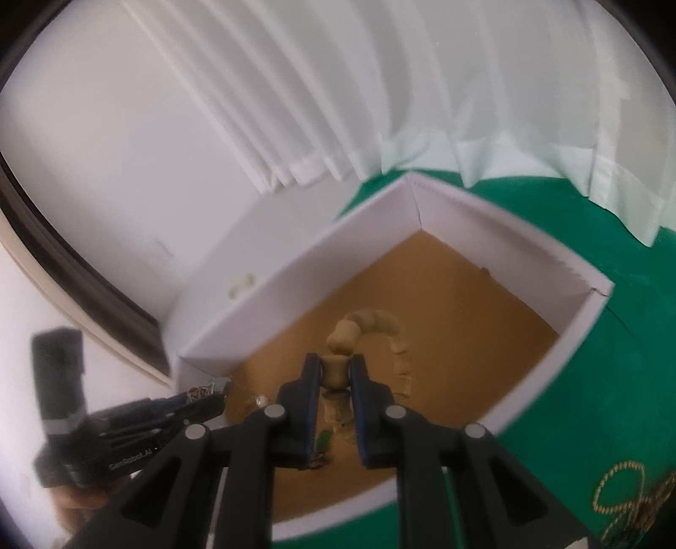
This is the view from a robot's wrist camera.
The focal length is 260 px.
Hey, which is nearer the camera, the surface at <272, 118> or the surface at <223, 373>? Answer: surface at <223, 373>
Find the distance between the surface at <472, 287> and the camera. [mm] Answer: 298
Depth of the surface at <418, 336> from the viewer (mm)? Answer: 300
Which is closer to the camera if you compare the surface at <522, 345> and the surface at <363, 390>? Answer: surface at <363, 390>
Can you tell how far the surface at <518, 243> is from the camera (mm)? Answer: 205
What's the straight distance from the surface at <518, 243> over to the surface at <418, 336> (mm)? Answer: 161
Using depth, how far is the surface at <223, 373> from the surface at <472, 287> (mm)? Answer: 426
